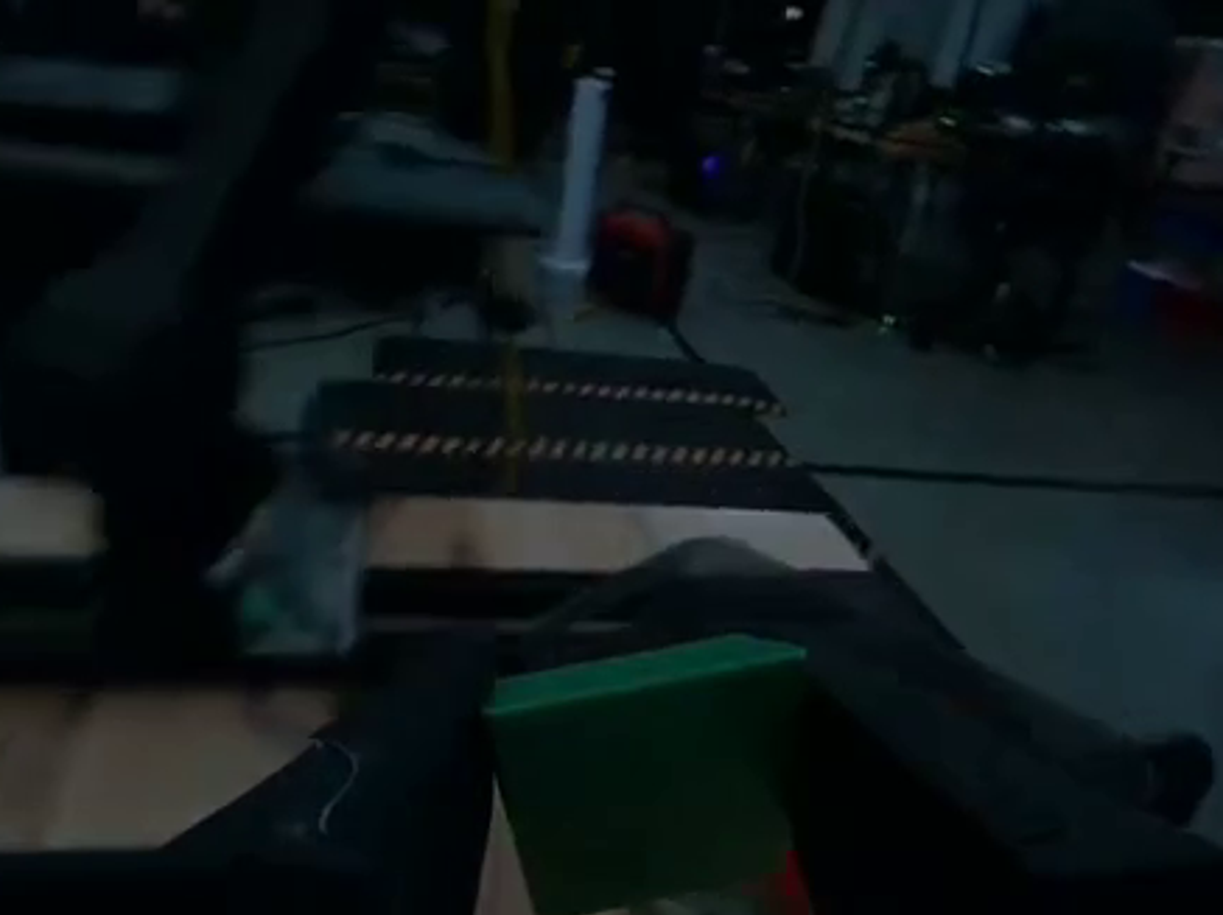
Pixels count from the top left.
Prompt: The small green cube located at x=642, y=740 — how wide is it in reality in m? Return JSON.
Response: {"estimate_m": 0.030}

